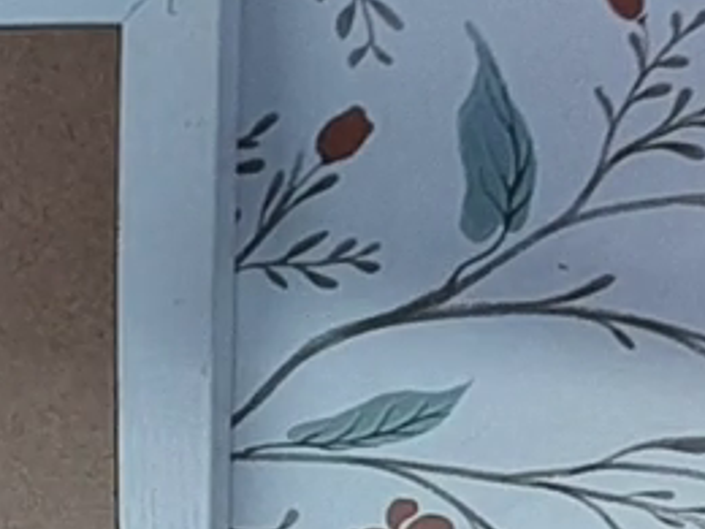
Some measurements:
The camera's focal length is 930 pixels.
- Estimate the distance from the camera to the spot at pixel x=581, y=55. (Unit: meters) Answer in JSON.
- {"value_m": 0.140}
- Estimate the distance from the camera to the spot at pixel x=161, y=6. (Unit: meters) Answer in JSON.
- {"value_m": 0.128}
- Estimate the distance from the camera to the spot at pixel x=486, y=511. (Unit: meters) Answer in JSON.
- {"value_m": 0.151}
